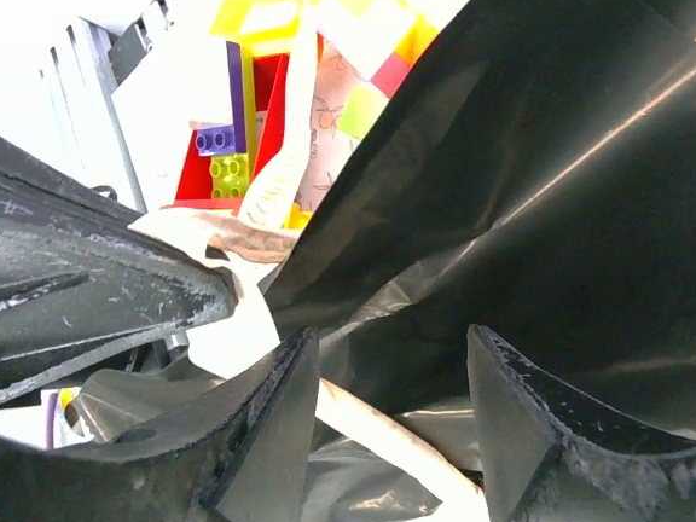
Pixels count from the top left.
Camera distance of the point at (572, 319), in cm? Approximately 20.5 cm
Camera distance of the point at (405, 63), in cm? Approximately 27.3 cm
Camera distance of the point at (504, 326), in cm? Approximately 21.7 cm
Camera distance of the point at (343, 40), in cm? Approximately 28.2 cm
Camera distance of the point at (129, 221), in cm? Approximately 13.7 cm
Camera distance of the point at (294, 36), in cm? Approximately 30.9 cm
